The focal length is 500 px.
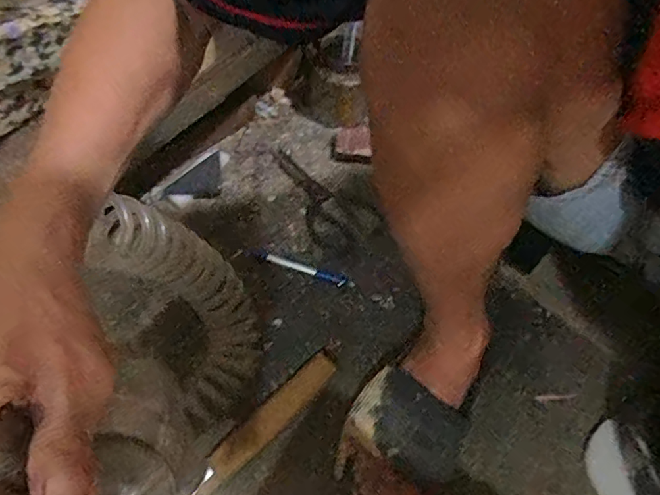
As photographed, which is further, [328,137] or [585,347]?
[328,137]

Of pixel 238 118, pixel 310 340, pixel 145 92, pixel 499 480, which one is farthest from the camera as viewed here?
pixel 238 118

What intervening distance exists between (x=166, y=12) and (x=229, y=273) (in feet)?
0.874

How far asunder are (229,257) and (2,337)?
447 millimetres

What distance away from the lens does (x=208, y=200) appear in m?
0.705

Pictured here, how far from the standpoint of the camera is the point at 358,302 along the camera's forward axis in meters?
0.625

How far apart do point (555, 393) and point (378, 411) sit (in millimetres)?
243

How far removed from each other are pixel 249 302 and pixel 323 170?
30.0cm

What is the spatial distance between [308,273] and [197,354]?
0.641 ft

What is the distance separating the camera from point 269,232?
2.245ft

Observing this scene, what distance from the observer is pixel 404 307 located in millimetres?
619

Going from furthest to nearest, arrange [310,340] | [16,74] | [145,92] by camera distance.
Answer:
[310,340] > [16,74] > [145,92]

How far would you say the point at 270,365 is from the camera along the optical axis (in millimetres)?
566

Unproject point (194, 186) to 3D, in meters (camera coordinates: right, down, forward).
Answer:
(-0.193, -0.087, 0.706)

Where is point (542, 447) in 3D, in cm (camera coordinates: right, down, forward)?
(23.4, 22.1, 54.9)

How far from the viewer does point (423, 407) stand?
0.477 meters

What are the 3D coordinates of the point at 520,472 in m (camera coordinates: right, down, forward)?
(0.204, 0.241, 0.531)

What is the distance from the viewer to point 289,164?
77.0 centimetres

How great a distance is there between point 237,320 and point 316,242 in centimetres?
18.8

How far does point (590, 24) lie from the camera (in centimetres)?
22.2

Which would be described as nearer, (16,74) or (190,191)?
(16,74)

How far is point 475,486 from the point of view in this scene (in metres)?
0.517
